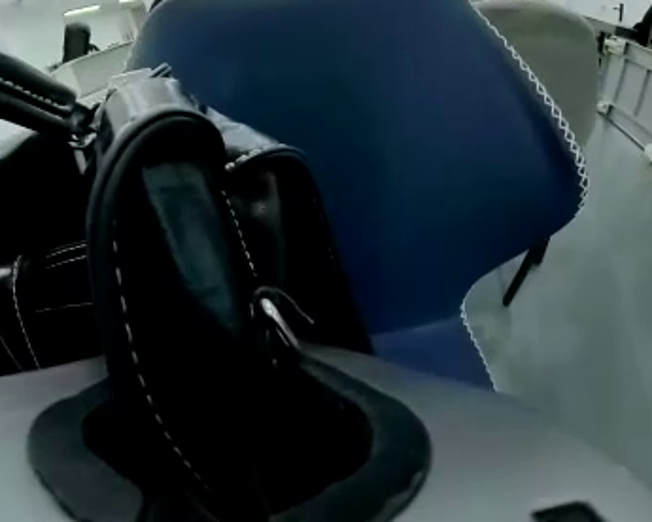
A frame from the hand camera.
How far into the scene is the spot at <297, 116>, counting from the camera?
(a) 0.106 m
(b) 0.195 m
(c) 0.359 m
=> b
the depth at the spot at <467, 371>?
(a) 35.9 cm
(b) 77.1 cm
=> a
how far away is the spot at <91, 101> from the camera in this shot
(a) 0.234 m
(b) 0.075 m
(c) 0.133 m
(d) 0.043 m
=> a
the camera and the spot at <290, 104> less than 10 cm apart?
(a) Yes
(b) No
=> b
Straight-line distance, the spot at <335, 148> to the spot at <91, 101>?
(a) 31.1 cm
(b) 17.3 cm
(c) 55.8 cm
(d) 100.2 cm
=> a
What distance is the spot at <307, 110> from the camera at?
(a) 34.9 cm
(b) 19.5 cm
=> b
